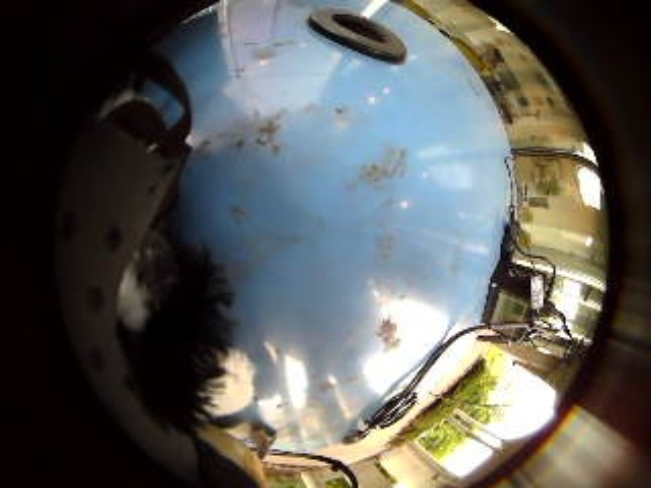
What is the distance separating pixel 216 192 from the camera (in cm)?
4.3
